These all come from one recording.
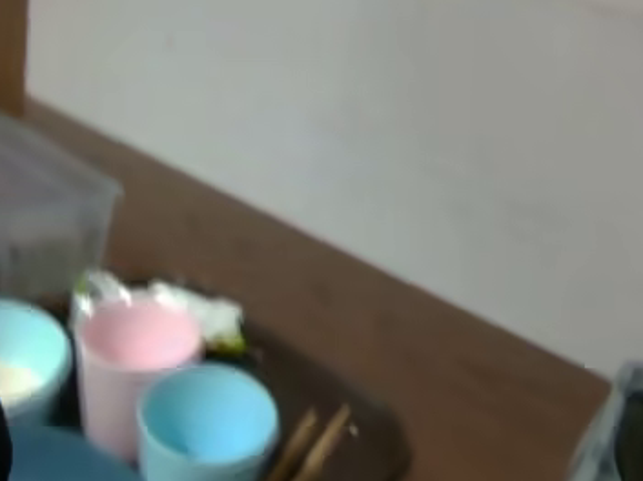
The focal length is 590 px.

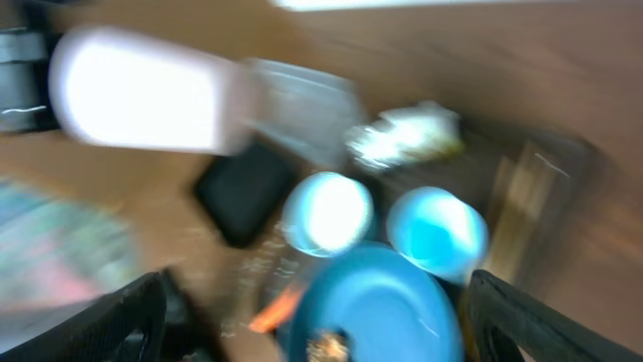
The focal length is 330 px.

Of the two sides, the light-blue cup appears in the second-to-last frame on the left.
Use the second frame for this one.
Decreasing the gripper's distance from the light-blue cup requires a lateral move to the right.
